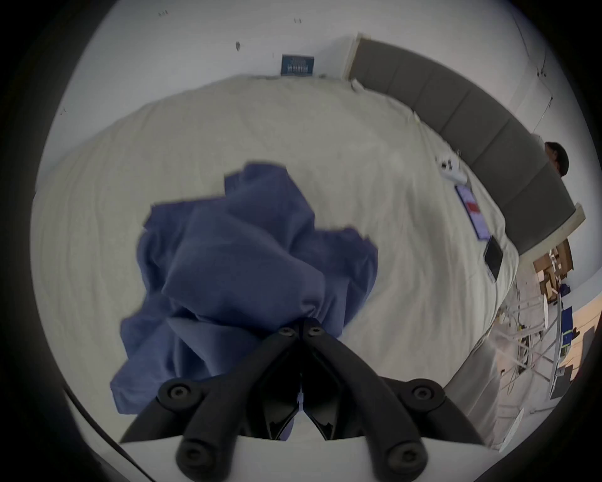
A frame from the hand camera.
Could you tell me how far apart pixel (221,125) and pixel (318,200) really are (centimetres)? roughly 28 centimetres
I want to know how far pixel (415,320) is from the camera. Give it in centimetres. roughly 19 centimetres
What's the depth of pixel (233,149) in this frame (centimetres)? roughly 26 centimetres
